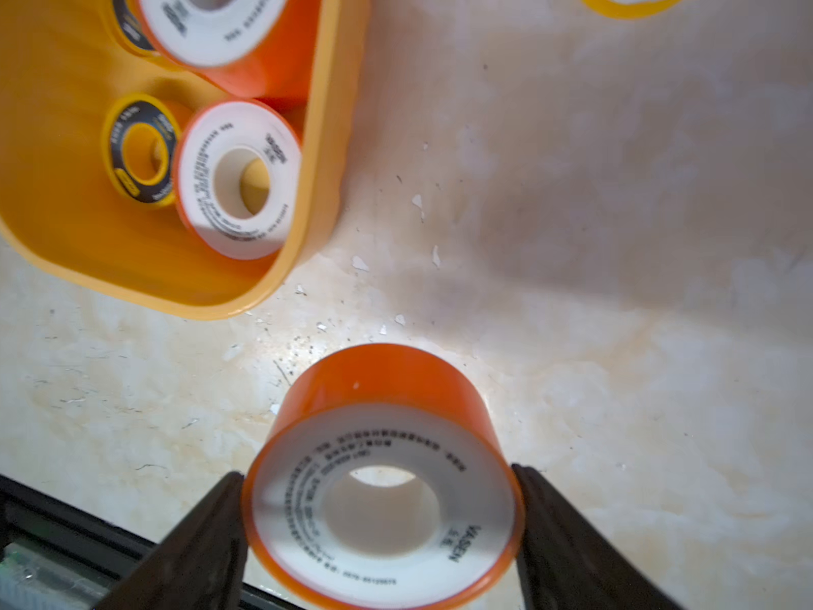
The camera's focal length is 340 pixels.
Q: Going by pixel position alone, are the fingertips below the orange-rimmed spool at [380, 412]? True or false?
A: true
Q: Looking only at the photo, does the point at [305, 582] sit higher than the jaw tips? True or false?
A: false
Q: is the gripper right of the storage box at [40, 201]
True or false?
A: true
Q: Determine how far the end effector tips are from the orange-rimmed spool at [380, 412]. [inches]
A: 1.3 in
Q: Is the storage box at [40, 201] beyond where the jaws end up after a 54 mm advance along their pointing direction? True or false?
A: true
